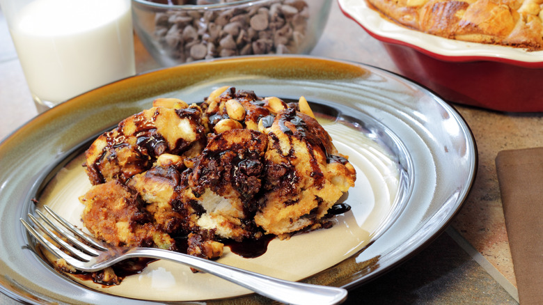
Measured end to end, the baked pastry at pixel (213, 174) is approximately 14.7 cm.
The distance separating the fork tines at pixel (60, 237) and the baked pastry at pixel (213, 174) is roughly 9.8 cm.
